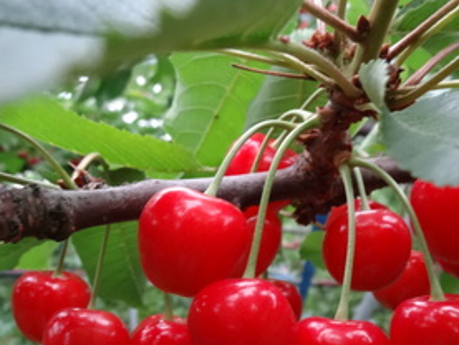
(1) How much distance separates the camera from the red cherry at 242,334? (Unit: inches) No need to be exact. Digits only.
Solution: 7
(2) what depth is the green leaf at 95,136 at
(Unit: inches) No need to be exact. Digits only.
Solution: 9
